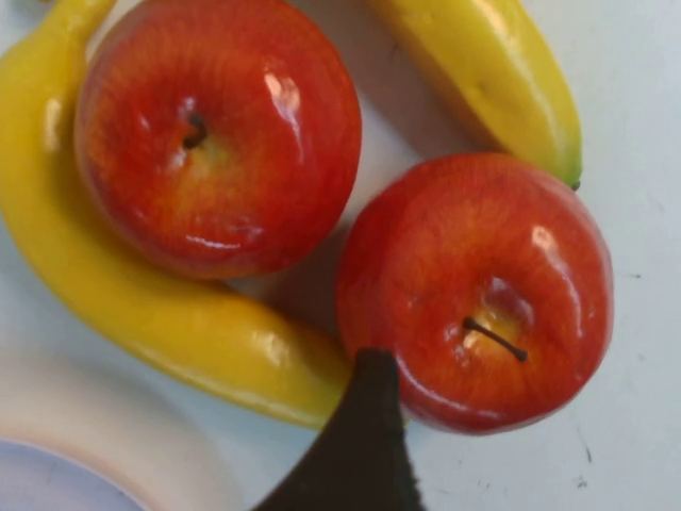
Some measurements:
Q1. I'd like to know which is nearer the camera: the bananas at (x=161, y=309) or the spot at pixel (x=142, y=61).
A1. The spot at pixel (x=142, y=61) is closer.

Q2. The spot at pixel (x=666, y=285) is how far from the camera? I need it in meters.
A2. Maybe 0.233 m.

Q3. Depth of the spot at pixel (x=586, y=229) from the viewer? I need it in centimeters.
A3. Close to 17.0 cm.

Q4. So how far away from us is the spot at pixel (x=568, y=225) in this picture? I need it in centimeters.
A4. The depth is 16.6 cm.

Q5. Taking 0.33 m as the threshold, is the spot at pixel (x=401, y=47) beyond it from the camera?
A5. No.

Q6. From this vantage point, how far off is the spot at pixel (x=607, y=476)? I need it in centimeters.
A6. Roughly 24.7 cm from the viewpoint.

